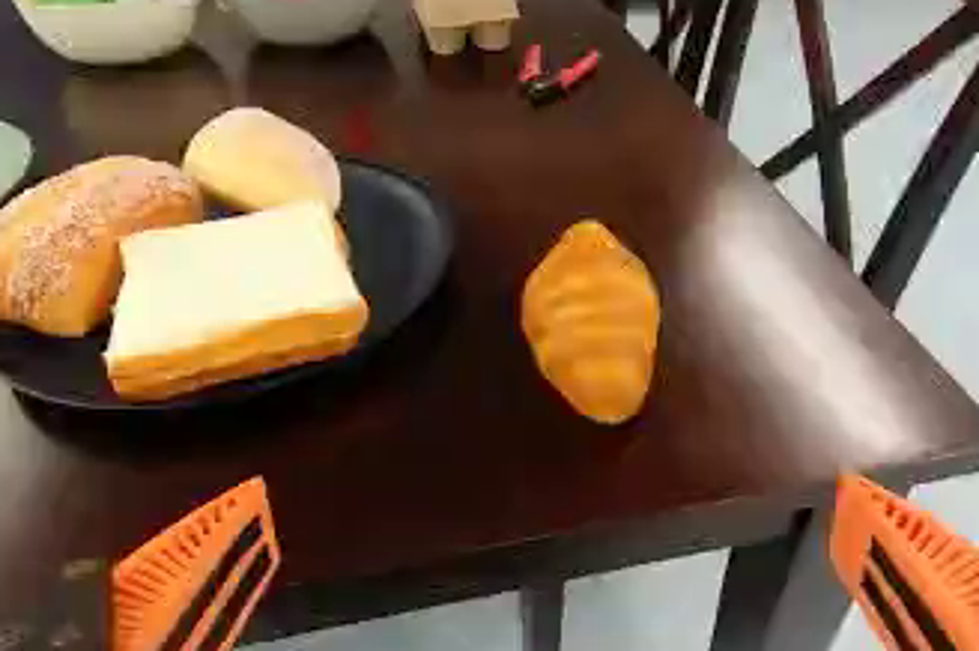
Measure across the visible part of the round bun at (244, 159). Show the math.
Real span ~ 9.6 cm
Edges: (183, 155), (335, 165)
Apparent span = sqrt((335 - 183)**2 + (165 - 155)**2) = 152 px
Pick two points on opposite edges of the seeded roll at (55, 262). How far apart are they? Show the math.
Real span ~ 12.0 cm
Edges: (0, 321), (151, 160)
Apparent span = sqrt((151 - 0)**2 + (321 - 160)**2) = 221 px
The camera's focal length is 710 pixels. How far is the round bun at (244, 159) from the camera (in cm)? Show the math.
Depth = focal length * real span / apparent span = 710 * 9.6 / 152 = 44.8 cm
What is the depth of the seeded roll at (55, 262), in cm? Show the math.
Depth = focal length * real span / apparent span = 710 * 12.0 / 221 = 38.6 cm
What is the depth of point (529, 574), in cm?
30.1
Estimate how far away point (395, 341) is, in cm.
38.0
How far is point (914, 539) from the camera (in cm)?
14.8
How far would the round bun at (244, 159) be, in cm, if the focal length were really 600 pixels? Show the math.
Depth = focal length * real span / apparent span = 600 * 9.6 / 152 = 37.9 cm
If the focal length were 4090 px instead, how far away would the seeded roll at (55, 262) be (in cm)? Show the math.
Depth = focal length * real span / apparent span = 4090 * 12.0 / 221 = 222.1 cm
